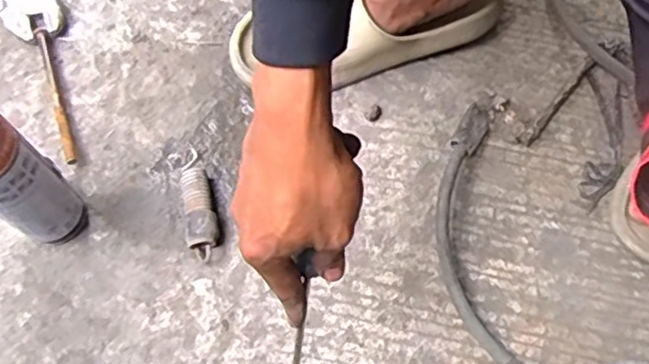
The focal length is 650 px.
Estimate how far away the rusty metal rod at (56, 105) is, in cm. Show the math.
Edges: (40, 29), (73, 163)
Actual size ≈ 14.7 cm
Apparent size = √((73 − 40)² + (163 − 29)²) = 138 px
Depth = focal length × actual size / apparent size = 650 × 14.7 / 138 = 69.2 cm
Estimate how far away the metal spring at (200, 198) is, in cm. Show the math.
Edges: (193, 148), (204, 262)
Actual size ≈ 11.4 cm
Apparent size = √((204 − 193)² + (262 − 148)²) = 115 px
Depth = focal length × actual size / apparent size = 650 × 11.4 / 115 = 64.4 cm
